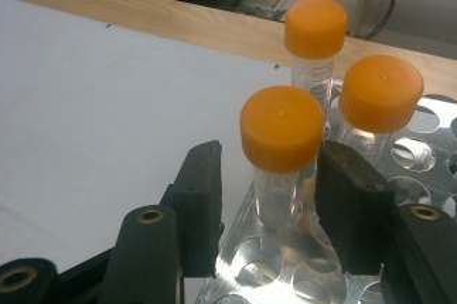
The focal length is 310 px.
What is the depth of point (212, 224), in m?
0.083
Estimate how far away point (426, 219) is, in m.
0.069
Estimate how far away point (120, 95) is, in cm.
27.5
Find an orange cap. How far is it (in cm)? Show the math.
Pixel: (282, 118)
Edge pixels: (282, 86), (282, 173)
Apparent size = 173 - 86 = 87 px
Actual size ≈ 2.2 cm
Distance from the camera = focal length × actual size / apparent size = 310 × 2.2 / 87 = 7.8 cm
